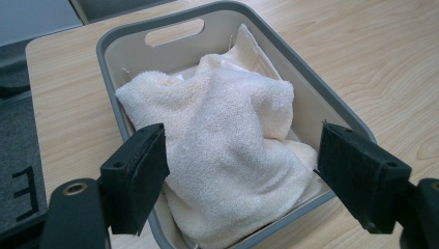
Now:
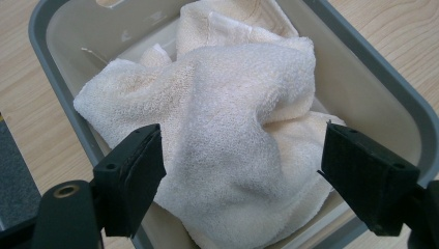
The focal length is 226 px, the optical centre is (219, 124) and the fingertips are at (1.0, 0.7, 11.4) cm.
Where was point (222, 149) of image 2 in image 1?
[225, 118]
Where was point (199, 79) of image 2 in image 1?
[214, 81]
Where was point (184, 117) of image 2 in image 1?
[198, 108]
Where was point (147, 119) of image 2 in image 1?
[171, 105]
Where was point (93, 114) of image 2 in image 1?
[133, 96]
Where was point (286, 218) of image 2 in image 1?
[263, 202]
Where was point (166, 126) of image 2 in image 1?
[182, 114]
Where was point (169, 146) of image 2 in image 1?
[182, 128]
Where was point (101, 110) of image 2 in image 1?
[140, 93]
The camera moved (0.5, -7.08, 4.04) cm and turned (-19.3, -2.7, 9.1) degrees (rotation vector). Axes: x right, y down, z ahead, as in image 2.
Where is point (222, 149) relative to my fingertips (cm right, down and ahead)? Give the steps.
Match in image 1: (225, 118)
Lens distortion: small
Corrected for the turn = (225, 118) rotated by (19.3, 2.7, -9.1) degrees = (229, 36)
Disparity in y = 36 - 149 = -113 px
Pixels from centre = 36 - 124 = -88 px
Depth = (focal length · move down - pixels from centre · move ahead) / disparity = (226 · (-7.08) - (-88) · 4.04) / (-113) = (-1600.08 - (-355.52)) / (-113) = -1244.56 / (-113) = 11.0 cm
Right of the camera = (x - centre x) · depth / focal length = (222 - 219) · 11.0 / 226 = 0.1 cm
Down from the camera = (y - centre y) · depth / focal length = (149 - 124) · 11.0 / 226 = 1.2 cm
From the fingertips = (right, down, depth) - fingertips = (0.1, 1.2, 11.0) - (1.0, 0.7, 11.4) = (-0.9, 0.5, -0.4) cm
Would closing now pinch that exact spot? yes
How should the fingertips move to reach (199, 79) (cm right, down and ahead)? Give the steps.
Match in image 1: (214, 81)
Lens distortion: small
Corrected for the turn = (214, 81) rotated by (19.3, 2.7, -9.1) degrees = (210, -6)
Disparity in y = -6 - 79 = -85 px
Pixels from centre = -6 - 124 = -130 px
Depth = (focal length · move down - pixels from centre · move ahead) / disparity = (226 · (-7.08) - (-130) · 4.04) / (-85) = (-1600.08 - (-525.2)) / (-85) = -1074.88 / (-85) = 12.6 cm
Right of the camera = (x - centre x) · depth / focal length = (199 - 219) · 12.6 / 226 = -1.1 cm
Down from the camera = (y - centre y) · depth / focal length = (79 - 124) · 12.6 / 226 = -2.5 cm
From the fingertips = (right, down, depth) - fingertips = (-1.1, -2.5, 12.6) - (1.0, 0.7, 11.4) = (-2.1, -3.2, 1.2) cm
Would closing now pinch that exact spot? no
